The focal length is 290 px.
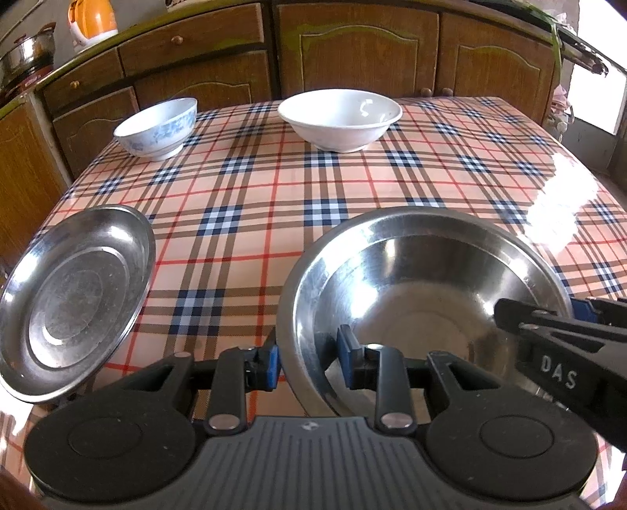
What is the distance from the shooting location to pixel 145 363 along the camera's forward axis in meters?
0.177

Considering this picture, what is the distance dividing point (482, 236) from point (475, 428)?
15.5cm

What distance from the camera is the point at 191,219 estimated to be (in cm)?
27.1

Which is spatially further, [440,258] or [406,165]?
[406,165]

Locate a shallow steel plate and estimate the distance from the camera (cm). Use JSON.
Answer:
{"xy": [74, 302], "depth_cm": 20.6}

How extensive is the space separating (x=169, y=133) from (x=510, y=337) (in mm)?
413

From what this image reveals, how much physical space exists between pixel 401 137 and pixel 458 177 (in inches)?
4.28

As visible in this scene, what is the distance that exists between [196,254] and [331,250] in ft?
0.435

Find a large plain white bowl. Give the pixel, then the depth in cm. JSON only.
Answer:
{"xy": [341, 117], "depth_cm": 36.5}

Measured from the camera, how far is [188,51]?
1.613ft

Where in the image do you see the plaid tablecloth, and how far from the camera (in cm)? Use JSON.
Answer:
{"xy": [274, 188], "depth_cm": 29.3}

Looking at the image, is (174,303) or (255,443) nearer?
(255,443)

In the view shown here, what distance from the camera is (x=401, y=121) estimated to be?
0.396 metres

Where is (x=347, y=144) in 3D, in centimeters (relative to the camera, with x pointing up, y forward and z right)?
(14.0, 31.0, 4.0)

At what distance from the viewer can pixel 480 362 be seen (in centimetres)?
15.7

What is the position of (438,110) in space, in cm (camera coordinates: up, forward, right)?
(28.3, 43.6, 22.8)

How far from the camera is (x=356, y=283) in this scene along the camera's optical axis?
18.2 cm

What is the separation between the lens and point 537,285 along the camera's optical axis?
0.475 ft

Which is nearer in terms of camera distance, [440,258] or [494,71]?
[440,258]

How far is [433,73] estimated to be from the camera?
0.542 metres
